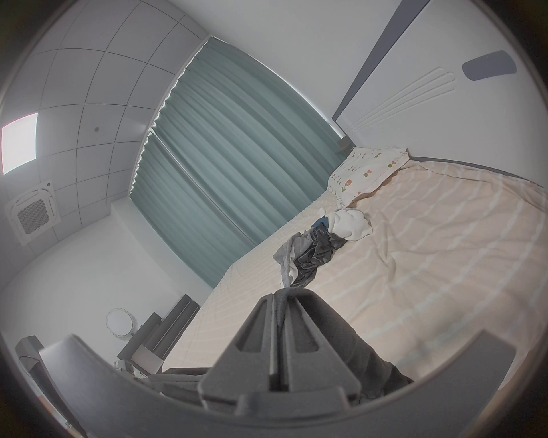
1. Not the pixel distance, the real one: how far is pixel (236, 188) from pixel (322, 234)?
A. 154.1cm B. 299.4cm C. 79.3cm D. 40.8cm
A
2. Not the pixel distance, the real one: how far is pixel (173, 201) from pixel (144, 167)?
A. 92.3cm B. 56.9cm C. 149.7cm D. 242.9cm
A
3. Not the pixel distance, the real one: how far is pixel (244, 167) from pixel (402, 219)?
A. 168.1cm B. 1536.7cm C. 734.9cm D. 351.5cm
A
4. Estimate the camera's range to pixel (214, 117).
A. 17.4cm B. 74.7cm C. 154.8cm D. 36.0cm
C
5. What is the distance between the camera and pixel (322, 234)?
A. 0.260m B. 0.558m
B
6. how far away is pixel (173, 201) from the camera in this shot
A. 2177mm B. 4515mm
A
